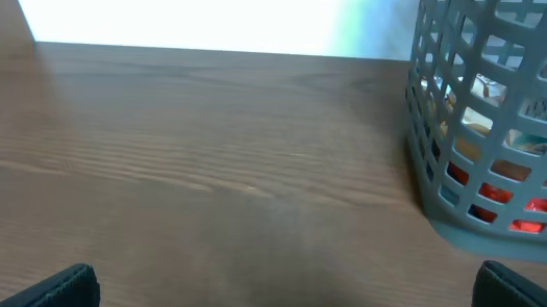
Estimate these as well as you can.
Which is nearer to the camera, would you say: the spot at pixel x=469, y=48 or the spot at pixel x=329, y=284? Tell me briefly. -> That's the spot at pixel x=469, y=48.
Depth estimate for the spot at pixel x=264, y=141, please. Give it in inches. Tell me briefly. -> I'd estimate 15.9 inches.
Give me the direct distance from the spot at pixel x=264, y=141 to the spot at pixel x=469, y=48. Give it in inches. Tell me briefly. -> About 9.5 inches apart.
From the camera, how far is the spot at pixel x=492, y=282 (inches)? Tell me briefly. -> 3.3 inches from the camera.
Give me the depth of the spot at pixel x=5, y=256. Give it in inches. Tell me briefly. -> I'd say 10.5 inches.
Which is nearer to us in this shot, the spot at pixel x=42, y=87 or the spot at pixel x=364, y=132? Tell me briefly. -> That's the spot at pixel x=364, y=132.
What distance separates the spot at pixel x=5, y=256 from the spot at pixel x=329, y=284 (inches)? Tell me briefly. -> Around 10.5 inches.
